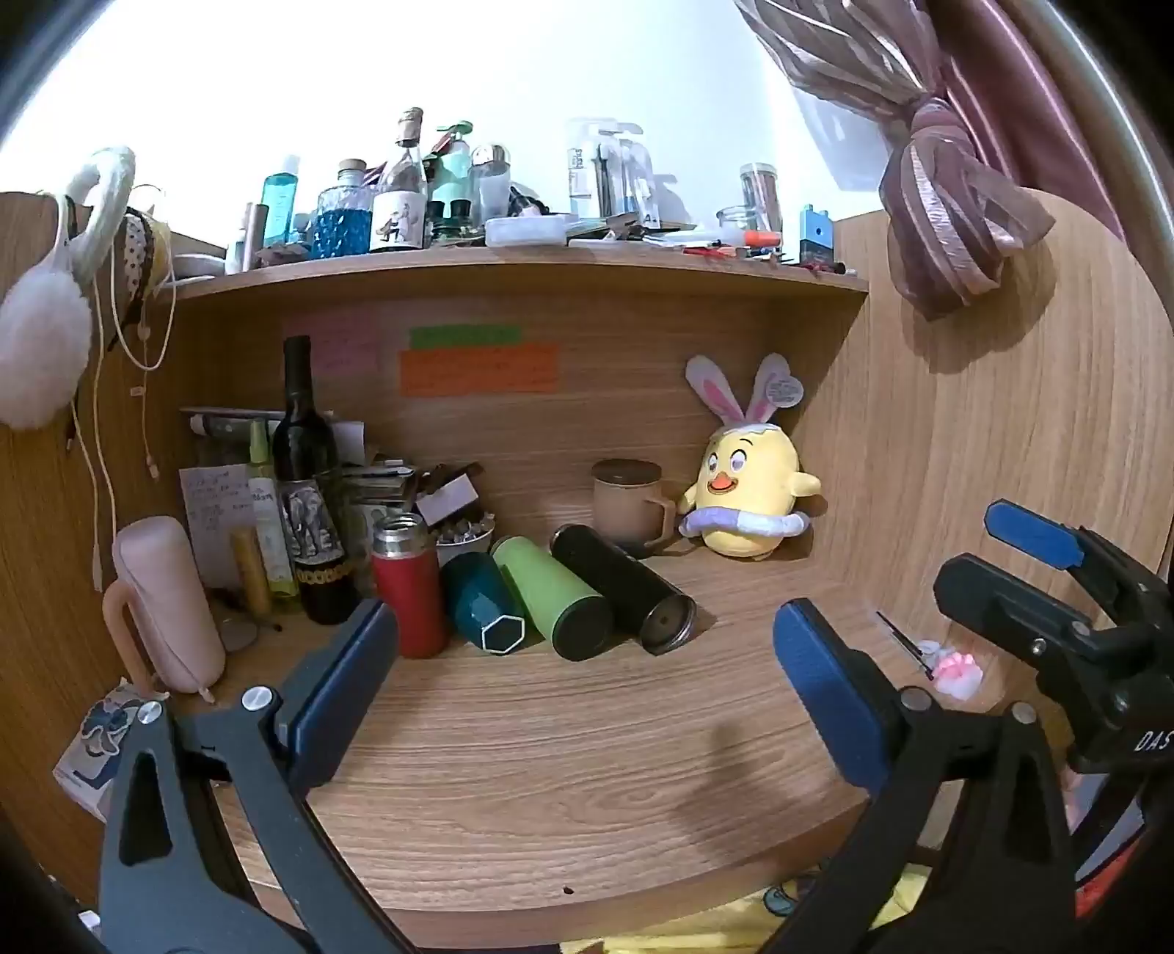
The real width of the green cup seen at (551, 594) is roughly 57 mm.
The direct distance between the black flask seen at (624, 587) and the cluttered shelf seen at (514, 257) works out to 311 mm.
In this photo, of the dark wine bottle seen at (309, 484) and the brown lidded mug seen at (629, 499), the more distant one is the brown lidded mug.
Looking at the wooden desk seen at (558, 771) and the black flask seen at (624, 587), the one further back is the black flask.
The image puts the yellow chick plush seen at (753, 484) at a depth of 528 mm.
